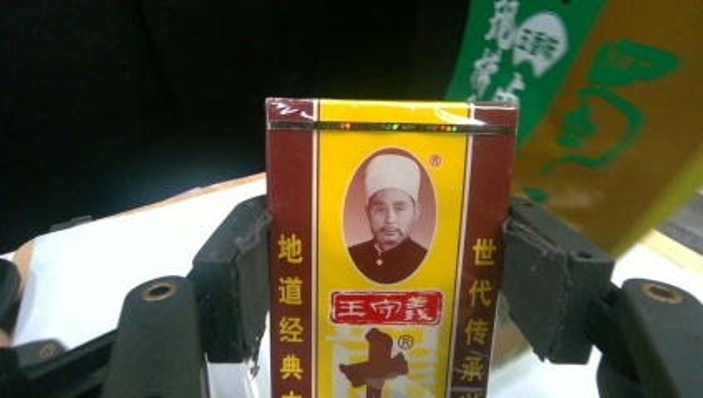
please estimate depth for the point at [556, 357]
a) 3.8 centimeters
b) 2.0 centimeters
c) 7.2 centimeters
c
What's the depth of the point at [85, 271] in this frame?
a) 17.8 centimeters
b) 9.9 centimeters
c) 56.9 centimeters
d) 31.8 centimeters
d
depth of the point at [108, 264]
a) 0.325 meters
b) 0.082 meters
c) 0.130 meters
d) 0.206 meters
a
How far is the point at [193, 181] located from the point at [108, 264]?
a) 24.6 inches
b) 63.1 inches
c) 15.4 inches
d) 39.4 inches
d
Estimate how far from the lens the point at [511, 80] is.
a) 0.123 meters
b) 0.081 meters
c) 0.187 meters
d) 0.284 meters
c
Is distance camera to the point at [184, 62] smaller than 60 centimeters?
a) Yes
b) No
b
